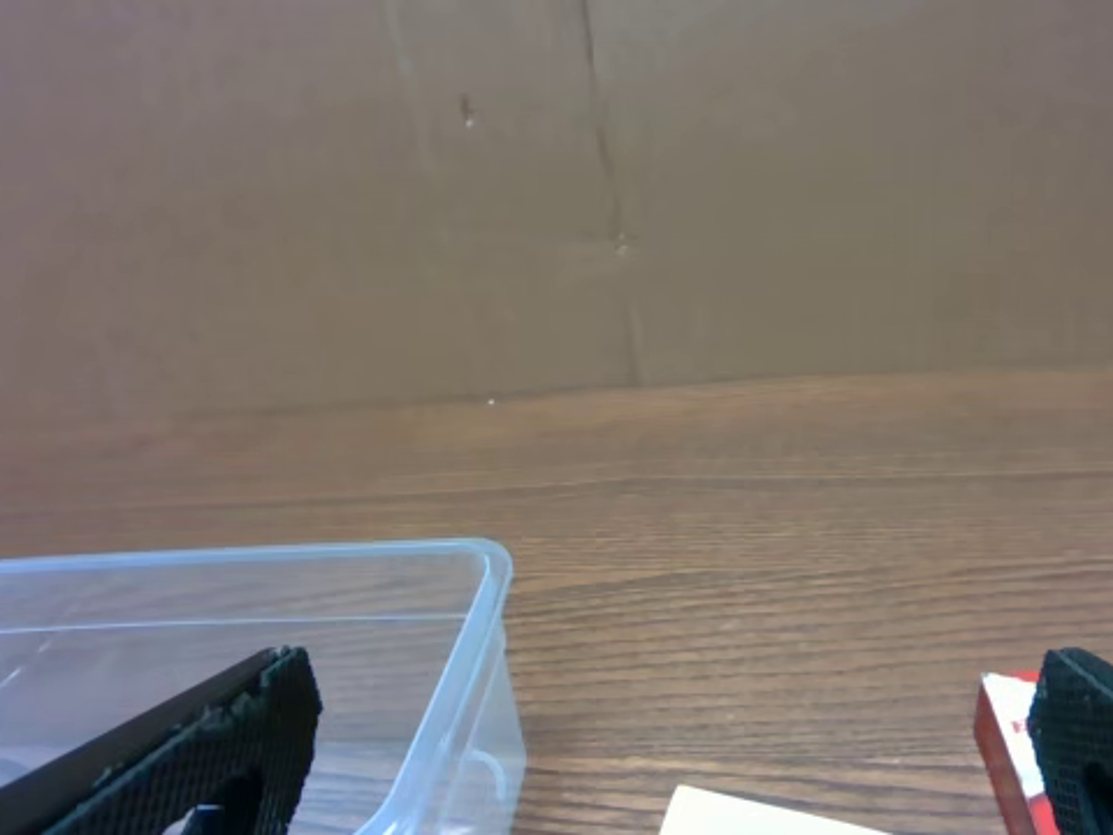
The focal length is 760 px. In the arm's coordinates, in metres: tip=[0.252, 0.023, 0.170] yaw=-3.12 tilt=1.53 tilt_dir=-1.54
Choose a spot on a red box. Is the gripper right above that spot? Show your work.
Red box: at (1012, 761)
Going straight down, the gripper lands: below the picture
Gap right in the picture ≈ 0.101 m
Gap up in the picture ≈ 0.107 m
Picture right, in the arm's axes = (cos(yaw), sin(yaw)) = (cos(-3.12), sin(-3.12)) = (-1.000, -0.022)
Picture up, in the arm's axes = (-sin(yaw), cos(yaw)) = (0.022, -1.000)
Move = gap right × picture right + gap up × picture up = 0.101 × (-1.000, -0.022) + 0.107 × (0.022, -1.000) = (-0.099, -0.109) m
New position = tip + move = (0.252, 0.023) + (-0.099, -0.109) = (0.153, -0.086) m
Distance to move = √((-0.099)² + (-0.109)²) = 0.147 m
Lined up (within 0.02 m)? 0.147 ≥ 0.02, so no
